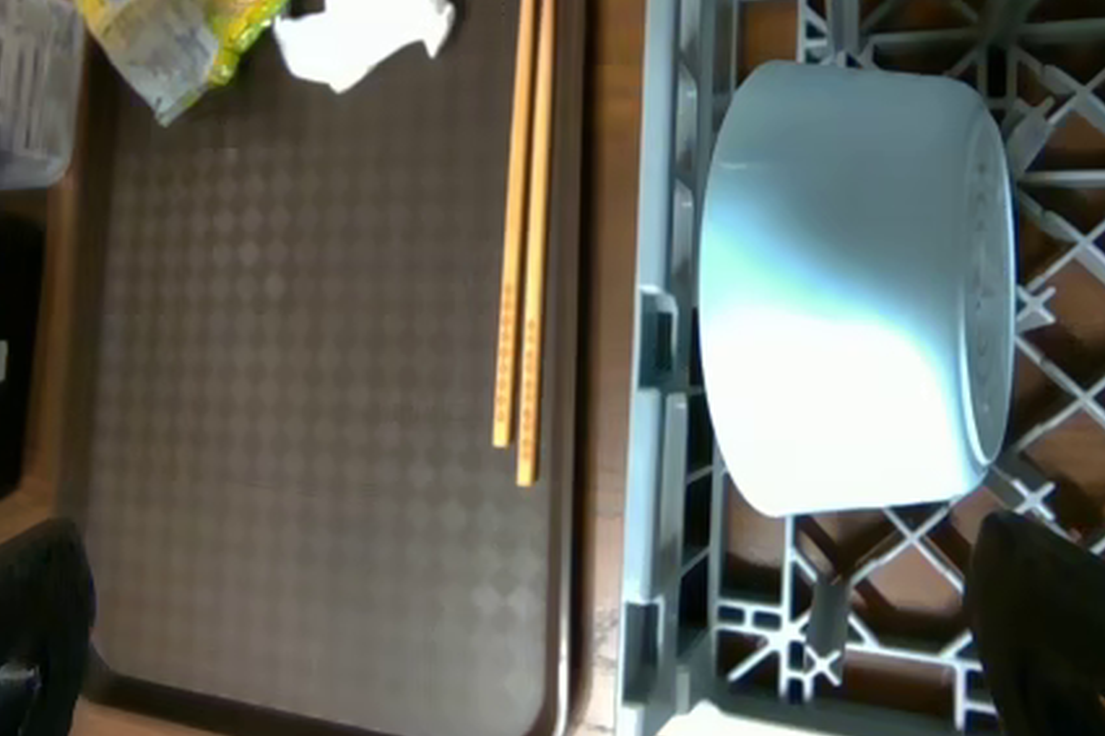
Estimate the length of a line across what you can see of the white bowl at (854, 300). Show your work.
Real span ≈ 9.7 cm
Edge pixels: (856, 71), (856, 505)
Apparent span = 505 − 71 = 434 px
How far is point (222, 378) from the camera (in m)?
0.440
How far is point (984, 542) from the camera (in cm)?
8.0
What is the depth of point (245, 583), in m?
0.423
